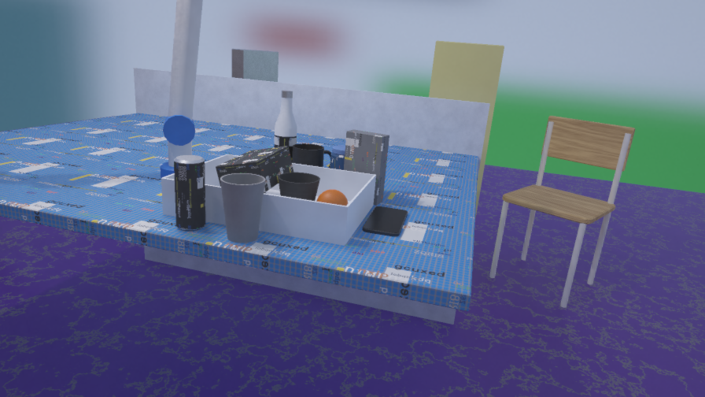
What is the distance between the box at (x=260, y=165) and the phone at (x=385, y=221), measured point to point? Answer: 282 mm.
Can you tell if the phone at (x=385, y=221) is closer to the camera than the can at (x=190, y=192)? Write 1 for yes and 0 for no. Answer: 0
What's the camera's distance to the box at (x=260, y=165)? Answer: 908 mm.
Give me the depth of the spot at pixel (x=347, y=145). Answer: 1088 mm.
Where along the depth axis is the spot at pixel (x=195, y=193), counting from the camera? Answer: 834 mm.
